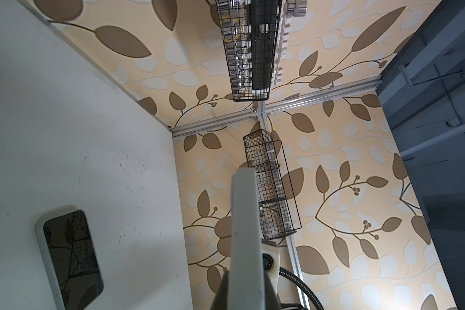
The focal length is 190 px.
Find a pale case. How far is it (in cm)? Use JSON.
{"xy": [68, 263], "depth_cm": 30.1}
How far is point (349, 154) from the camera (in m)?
0.810
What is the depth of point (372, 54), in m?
0.687
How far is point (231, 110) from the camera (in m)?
0.841
